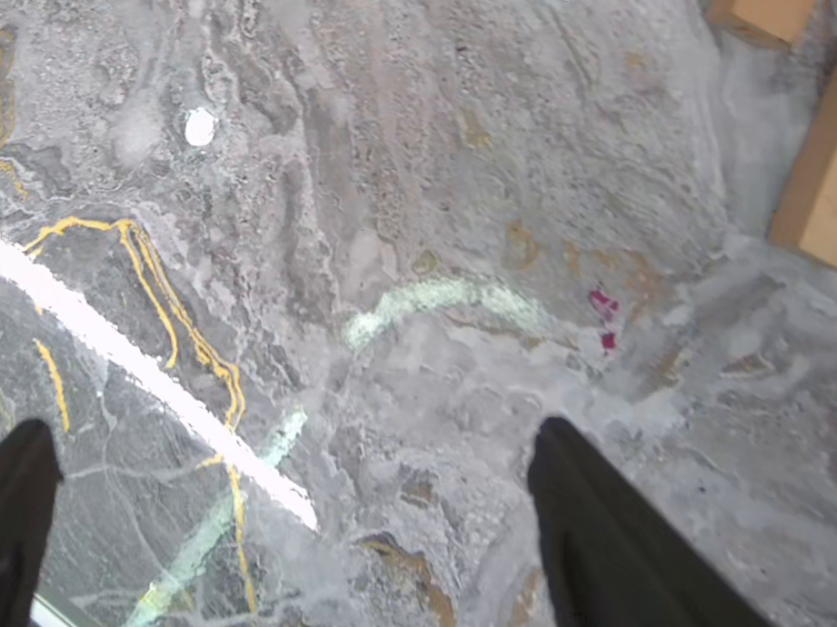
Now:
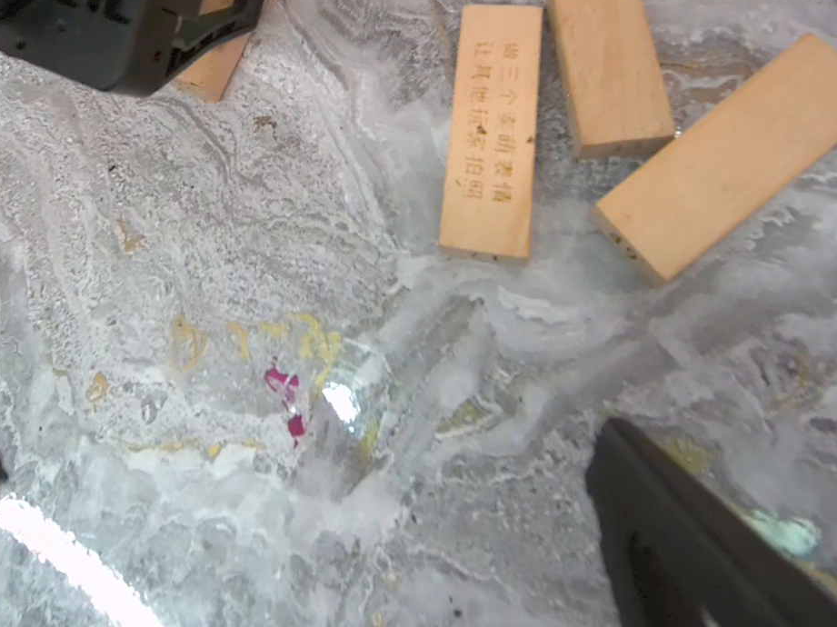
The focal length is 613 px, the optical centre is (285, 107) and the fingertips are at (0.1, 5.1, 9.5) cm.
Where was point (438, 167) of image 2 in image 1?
[788, 167]
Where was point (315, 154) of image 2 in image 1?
[677, 111]
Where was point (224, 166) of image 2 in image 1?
[583, 91]
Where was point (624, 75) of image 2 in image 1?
out of view
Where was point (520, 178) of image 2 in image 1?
out of view
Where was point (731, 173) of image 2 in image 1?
out of view
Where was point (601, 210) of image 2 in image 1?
out of view
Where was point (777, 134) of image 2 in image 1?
out of view
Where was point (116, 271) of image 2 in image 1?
[455, 160]
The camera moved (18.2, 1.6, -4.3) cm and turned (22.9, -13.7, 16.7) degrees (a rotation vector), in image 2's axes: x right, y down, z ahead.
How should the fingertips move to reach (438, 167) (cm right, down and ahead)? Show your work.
In image 1: (788, 167)
Lens distortion: small
Without the rotation = (788, 167) rotated by (-22.9, 13.7, -16.7) degrees = (1204, 250)
Parallax in x = 1204 - 438 = 766 px
Pixels from centre = 1204 - 285 = 919 px
Depth = (focal length · move right - pixels from centre · move ahead) / parallax = (613 · 18.2 - 919 · (-4.3)) / 766 = (11156.6 - (-3951.7)) / 766 = 15108.3 / 766 = 19.7 cm
Right of the camera = (x - centre x) · depth / focal length = (438 - 285) · 19.7 / 613 = 4.9 cm
Down from the camera = (y - centre y) · depth / focal length = (167 - 107) · 19.7 / 613 = 1.9 cm
From the fingertips = (right, down, depth) - fingertips = (4.9, 1.9, 19.7) - (0.1, 5.1, 9.5) = (4.8, -3.2, 10.2) cm
Between the fingers? no
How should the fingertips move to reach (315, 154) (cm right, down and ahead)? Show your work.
In image 1: (677, 111)
Lens distortion: small
Without the rotation = (677, 111) rotated by (-22.9, 13.7, -16.7) degrees = (975, 220)
Parallax in x = 975 - 315 = 660 px
Pixels from centre = 975 - 285 = 690 px
Depth = (focal length · move right - pixels from centre · move ahead) / parallax = (613 · 18.2 - 690 · (-4.3)) / 660 = (11156.6 - (-2967)) / 660 = 14123.6 / 660 = 21.4 cm
Right of the camera ≈ 1.1 cm
Down from the camera ≈ 1.5 cm
From the fingertips = (right, down, depth) - fingertips = (1.1, 1.5, 21.4) - (0.1, 5.1, 9.5) = (1.0, -3.6, 11.9) cm
Between the fingers? no
